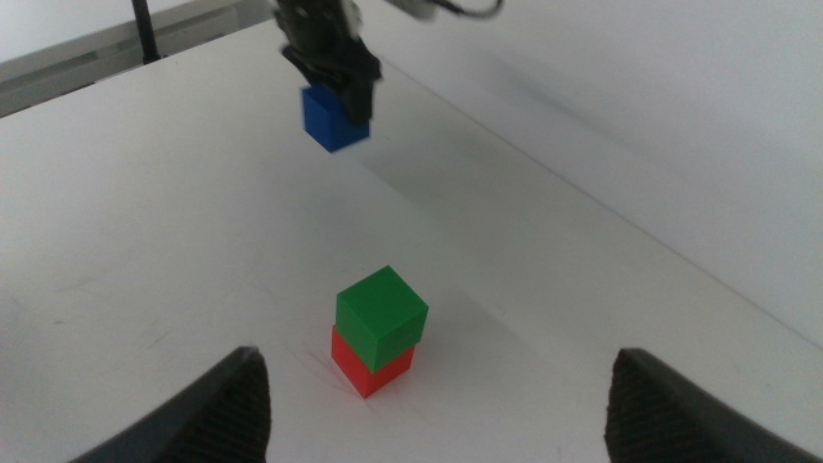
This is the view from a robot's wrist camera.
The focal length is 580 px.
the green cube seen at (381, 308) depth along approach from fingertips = 28.0 cm
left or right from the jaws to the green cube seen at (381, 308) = left
